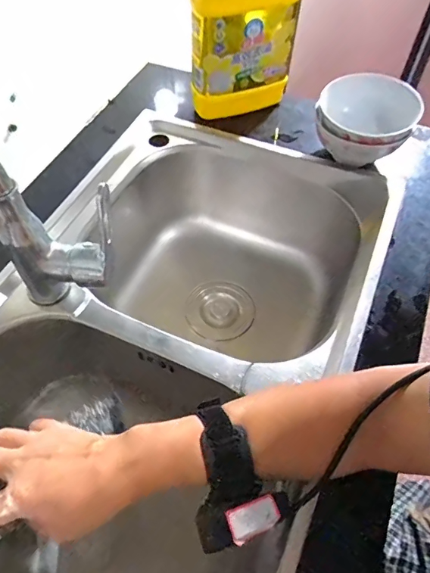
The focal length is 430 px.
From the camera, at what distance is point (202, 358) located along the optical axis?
0.449 meters

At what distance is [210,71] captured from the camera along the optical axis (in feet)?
1.928

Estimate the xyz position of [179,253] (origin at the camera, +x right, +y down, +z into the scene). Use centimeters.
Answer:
(-6.3, -5.7, 74.2)

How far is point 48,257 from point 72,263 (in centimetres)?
2.3

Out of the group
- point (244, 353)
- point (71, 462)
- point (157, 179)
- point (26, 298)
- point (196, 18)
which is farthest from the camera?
point (244, 353)

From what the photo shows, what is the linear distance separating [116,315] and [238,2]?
0.406 m

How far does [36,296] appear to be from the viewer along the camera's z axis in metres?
0.468

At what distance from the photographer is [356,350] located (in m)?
0.442

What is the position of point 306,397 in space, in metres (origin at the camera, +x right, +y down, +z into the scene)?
(0.075, 0.092, 0.356)

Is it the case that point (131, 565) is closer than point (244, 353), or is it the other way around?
point (131, 565)

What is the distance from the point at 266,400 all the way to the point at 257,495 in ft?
0.243

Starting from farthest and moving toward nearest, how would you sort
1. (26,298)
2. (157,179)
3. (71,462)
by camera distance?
1. (157,179)
2. (26,298)
3. (71,462)

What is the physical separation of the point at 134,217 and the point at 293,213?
262 mm

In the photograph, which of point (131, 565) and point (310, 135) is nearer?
point (131, 565)

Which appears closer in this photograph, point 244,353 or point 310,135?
point 310,135

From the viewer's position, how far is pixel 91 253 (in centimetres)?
42.8

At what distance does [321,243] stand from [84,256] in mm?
361

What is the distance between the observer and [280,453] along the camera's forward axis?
35.6cm

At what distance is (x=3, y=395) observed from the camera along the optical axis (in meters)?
0.558

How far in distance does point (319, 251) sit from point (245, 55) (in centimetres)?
29.1

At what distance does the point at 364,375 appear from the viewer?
351mm

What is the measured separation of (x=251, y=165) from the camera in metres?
0.626

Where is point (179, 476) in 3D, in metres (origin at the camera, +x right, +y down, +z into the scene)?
(-0.027, 0.143, 0.320)
